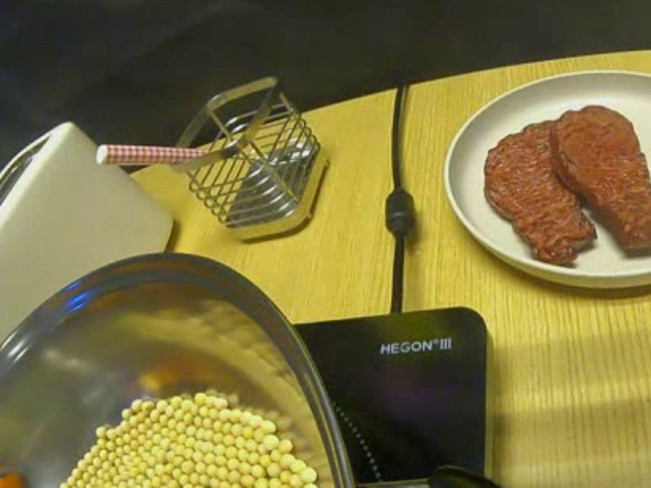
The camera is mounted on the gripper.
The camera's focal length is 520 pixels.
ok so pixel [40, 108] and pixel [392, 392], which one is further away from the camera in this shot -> Pixel [40, 108], by depth.
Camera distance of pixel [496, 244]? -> About 0.261 meters.
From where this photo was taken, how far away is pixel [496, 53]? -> I'd estimate 0.433 meters.
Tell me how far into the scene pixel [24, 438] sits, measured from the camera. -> It's about 0.232 meters away.
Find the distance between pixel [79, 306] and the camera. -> Pixel [79, 306] sits about 0.228 meters away.
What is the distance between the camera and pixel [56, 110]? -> Its depth is about 0.594 meters.
